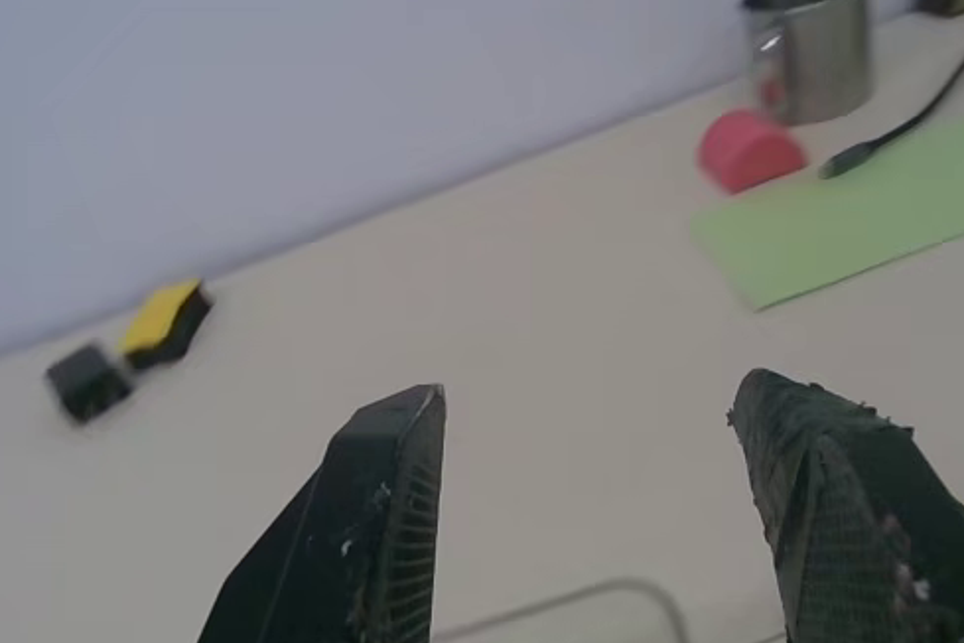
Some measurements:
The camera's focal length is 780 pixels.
Before the grasp: does the small black block near (87, 383) fit within a 2 cm grip aperture? (Y/N)

N

Range to the yellow block near (164, 320)? Reply in plain English.

Maybe 53.3 cm.

